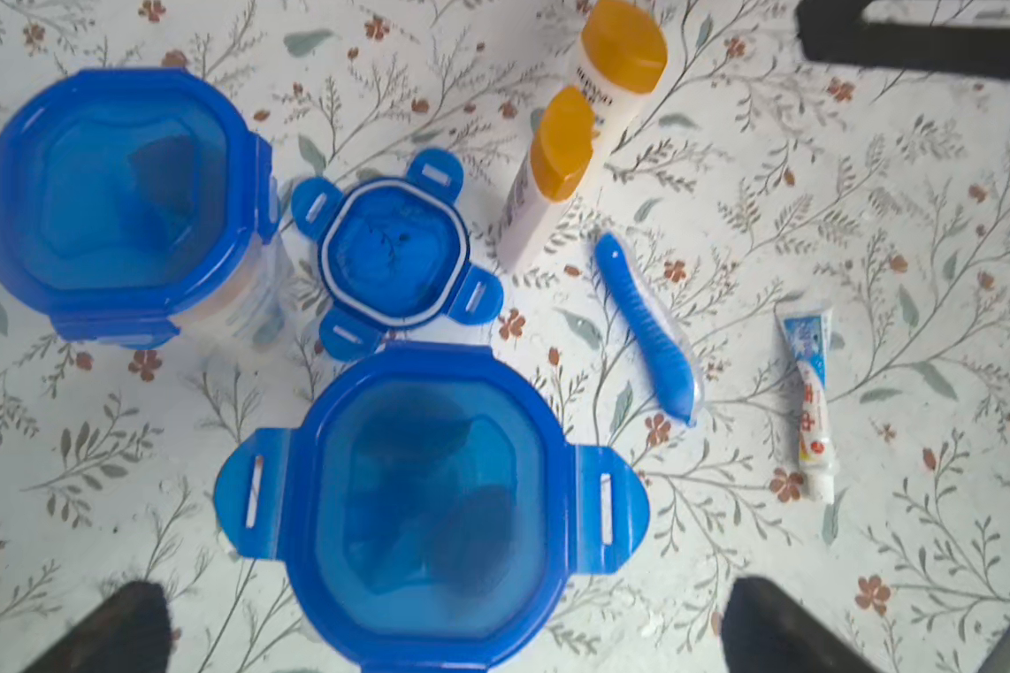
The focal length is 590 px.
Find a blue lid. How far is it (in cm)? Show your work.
Position in the image: (431, 520)
Edges: (321, 395), (545, 621)
Size in the image = sqrt((545 - 321)**2 + (621 - 395)**2) = 318 px
True size ~ 8.5 cm
Depth = focal length * true size / size in the image = 590 * 8.5 / 318 = 15.8 cm
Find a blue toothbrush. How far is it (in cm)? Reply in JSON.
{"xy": [678, 384], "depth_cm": 31.5}
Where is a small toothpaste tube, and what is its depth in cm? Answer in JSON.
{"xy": [802, 317], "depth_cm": 33.4}
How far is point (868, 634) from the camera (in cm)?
30.2
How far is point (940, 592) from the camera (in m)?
0.310
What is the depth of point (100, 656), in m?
0.076
